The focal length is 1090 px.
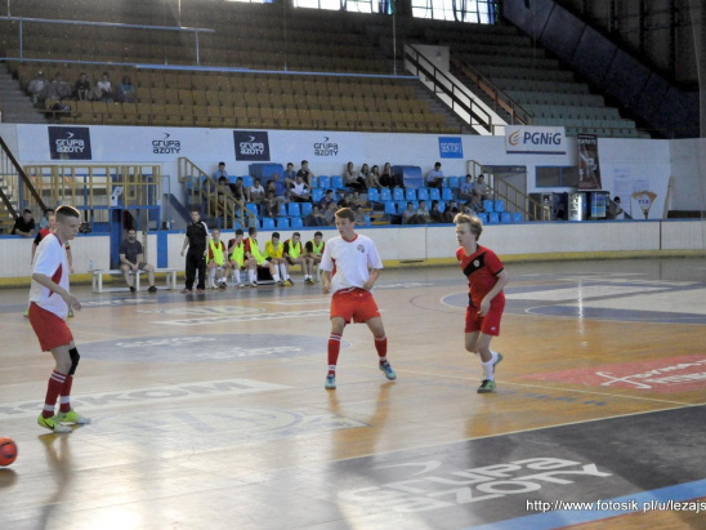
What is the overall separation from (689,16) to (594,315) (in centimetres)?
3166

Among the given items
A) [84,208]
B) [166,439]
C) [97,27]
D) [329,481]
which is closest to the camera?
[329,481]

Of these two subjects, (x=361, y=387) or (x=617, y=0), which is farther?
(x=617, y=0)

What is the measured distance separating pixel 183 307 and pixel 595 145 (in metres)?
27.4

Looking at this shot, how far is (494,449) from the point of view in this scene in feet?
27.7

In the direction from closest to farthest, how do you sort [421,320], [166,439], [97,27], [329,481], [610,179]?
[329,481] < [166,439] < [421,320] < [97,27] < [610,179]

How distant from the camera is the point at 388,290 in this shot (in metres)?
26.3

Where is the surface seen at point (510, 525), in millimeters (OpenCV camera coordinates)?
(924, 1523, 6367)

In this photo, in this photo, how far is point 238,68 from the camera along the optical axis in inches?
1427

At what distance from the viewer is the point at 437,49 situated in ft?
155

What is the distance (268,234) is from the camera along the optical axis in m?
34.1

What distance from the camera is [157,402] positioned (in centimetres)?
1095

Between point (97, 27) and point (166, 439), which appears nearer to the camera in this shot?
point (166, 439)

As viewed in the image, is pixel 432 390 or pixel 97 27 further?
pixel 97 27

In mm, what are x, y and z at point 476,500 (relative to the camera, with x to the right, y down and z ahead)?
(783, 1500, 6921)

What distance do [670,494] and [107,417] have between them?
215 inches

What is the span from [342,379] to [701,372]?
4081 millimetres

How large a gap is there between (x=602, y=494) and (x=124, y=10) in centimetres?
3497

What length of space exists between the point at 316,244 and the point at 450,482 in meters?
23.1

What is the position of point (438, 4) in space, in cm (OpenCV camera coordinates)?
(398, -1208, 5045)

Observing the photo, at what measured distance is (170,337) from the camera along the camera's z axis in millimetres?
16912

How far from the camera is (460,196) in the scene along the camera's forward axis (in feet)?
134

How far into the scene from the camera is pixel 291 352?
14911 millimetres
